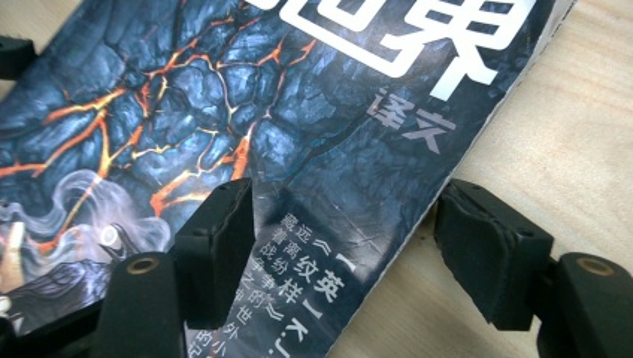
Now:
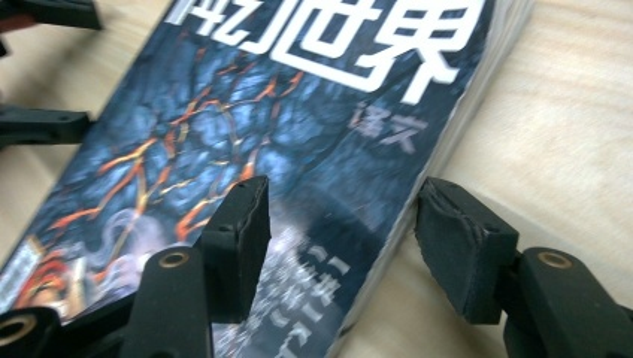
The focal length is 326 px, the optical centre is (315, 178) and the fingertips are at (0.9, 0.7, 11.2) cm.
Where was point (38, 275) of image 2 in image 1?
out of view
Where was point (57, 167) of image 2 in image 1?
out of view
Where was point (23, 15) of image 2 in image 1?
out of view
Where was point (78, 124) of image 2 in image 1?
[18, 55]
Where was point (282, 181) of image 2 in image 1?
[285, 163]
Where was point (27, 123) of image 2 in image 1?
out of view
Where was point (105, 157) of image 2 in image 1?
[55, 102]
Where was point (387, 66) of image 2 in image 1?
[415, 52]
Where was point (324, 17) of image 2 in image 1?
out of view
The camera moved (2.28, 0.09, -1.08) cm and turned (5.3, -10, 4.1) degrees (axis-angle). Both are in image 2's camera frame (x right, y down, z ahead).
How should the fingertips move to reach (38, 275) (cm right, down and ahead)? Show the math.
Same point in image 1: out of view, so can't triangulate
Depth by eye ≈ 17.1 cm
Right of the camera ≈ -14.7 cm
Down from the camera ≈ 5.1 cm
Offset = (right, down, depth) - fingertips = (-14.7, 5.1, 17.1) - (0.9, 0.7, 11.2) = (-15.6, 4.4, 5.9) cm
Between the fingers? no
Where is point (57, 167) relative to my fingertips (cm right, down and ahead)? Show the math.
Same point in image 1: out of view, so can't triangulate
Depth by eye ≈ 20.2 cm
Right of the camera ≈ -16.2 cm
Down from the camera ≈ -0.7 cm
Offset = (right, down, depth) - fingertips = (-16.2, -0.7, 20.2) - (0.9, 0.7, 11.2) = (-17.1, -1.4, 9.0) cm
Between the fingers? no
